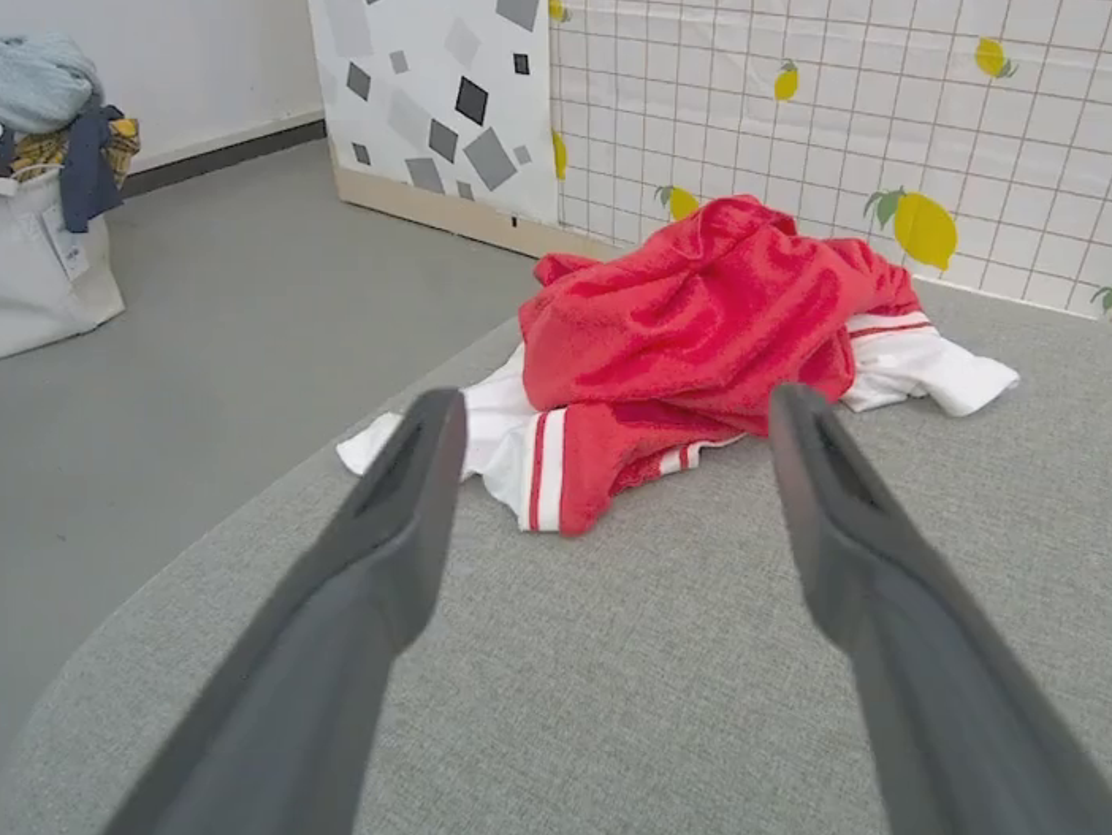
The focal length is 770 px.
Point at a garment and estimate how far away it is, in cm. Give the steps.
Pixel: (685, 339)
Endpoints: (680, 223), (745, 438)
Span in pixels = √((745 − 680)² + (438 − 223)²) = 225 px
Real span ≈ 10.3 cm
Depth = focal length × real span / span in pixels = 770 × 10.3 / 225 = 35.2 cm
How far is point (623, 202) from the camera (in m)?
1.213
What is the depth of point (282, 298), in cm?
129.9
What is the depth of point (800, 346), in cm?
30.9
